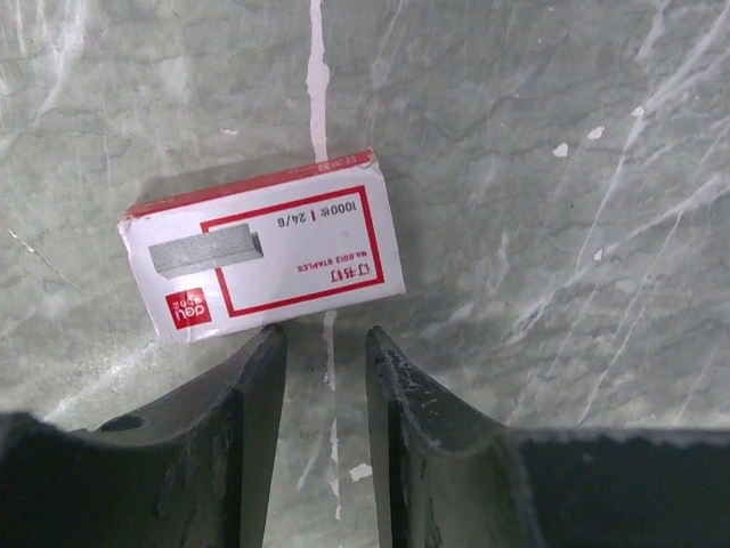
Prompt: How far away from the viewer does the point at <497, 268> sit? Tell me briefly.
Response: About 15 cm.

Prompt: How far into the scene is the point at <517, 386>, counting from the camera? Tell me briefly.
Response: Looks like 17 cm.

Prompt: Check which of the point at <373, 109> and the point at <402, 424> is farther from the camera. Tell me briefly.
Response: The point at <373, 109> lies farther out.

